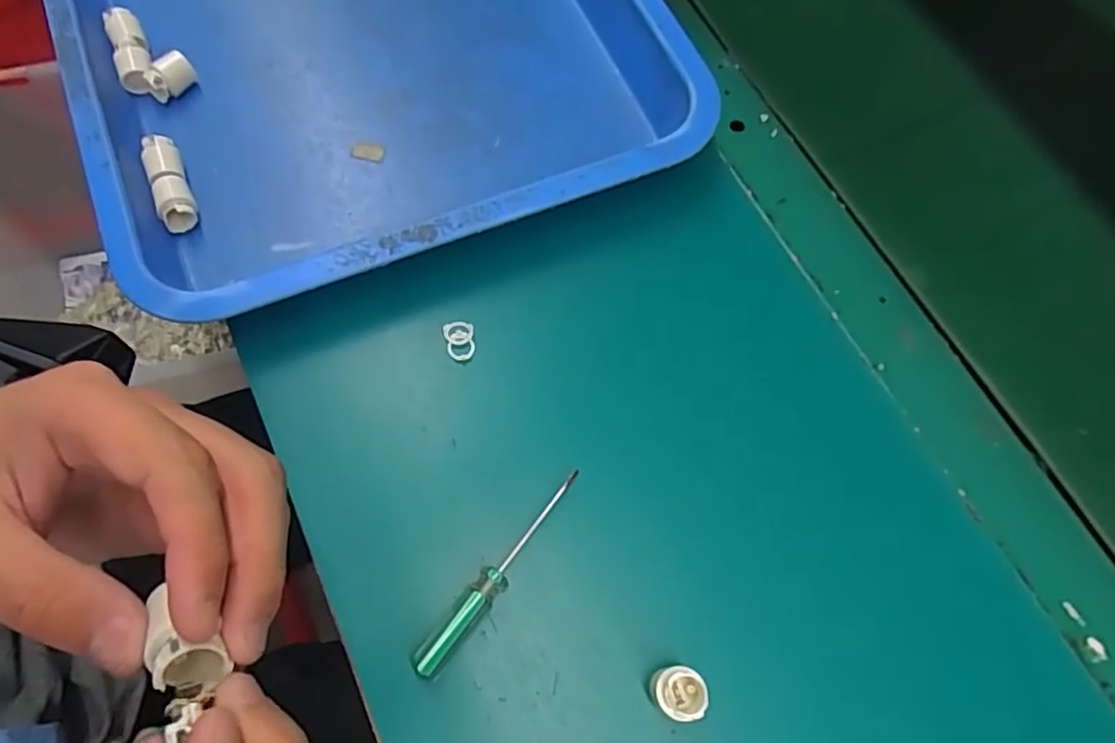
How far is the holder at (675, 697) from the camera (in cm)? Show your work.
Opposite edges: (650, 693), (709, 693)
True size across the line of sight ≈ 2.6 cm
Size in the image = 709 - 650 = 59 px
Focal length ≈ 680 px
Depth = focal length × true size / size in the image = 680 × 2.6 / 59 = 30.0 cm
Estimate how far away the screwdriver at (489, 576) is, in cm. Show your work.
Opposite edges: (578, 475), (417, 675)
True size across the line of sight ≈ 12.1 cm
Size in the image = √((578 - 417)² + (675 - 475)²) = 257 px
Depth = focal length × true size / size in the image = 680 × 12.1 / 257 = 32.0 cm
